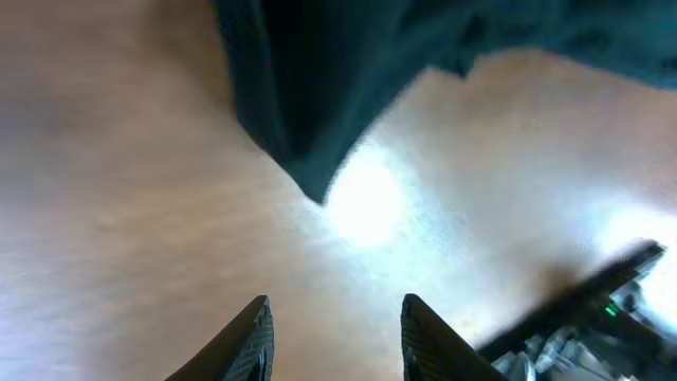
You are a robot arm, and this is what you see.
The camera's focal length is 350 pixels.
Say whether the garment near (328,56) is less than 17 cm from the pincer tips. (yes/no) yes
